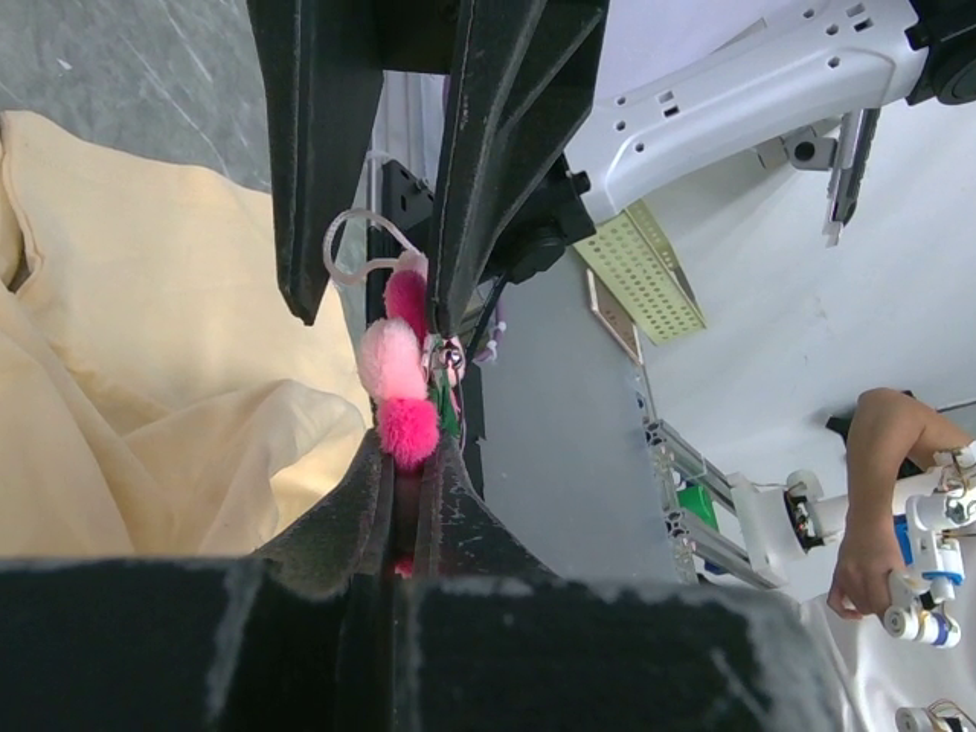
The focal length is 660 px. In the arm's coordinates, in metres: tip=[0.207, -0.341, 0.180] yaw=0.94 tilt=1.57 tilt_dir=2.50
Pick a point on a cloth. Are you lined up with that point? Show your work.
Cloth: at (217, 407)
Where the gripper would land if lowered vertically: (244, 527)
Error right in the image ≈ 0.016 m, ignoring height (the point only appears left of the landing spot because of the viewpoint)
Error up in the image ≈ 0.080 m
Image right, in the arm's axes = (cos(yaw), sin(yaw)) = (cos(0.94), sin(0.94)) = (0.590, 0.808)
Image up, in the arm's axes = (-sin(yaw), cos(yaw)) = (-0.808, 0.590)
Move = error right × image right + error up × image up = 0.016 × (0.590, 0.808) + 0.080 × (-0.808, 0.590) = (-0.055, 0.060) m
New position = tip + move = (0.207, -0.341) + (-0.055, 0.060) = (0.152, -0.281) m
Length of the move = √((-0.055)² + 0.060²) = 0.081 m
Lined up (within 0.02 m)? 0.081 ≥ 0.02, so no
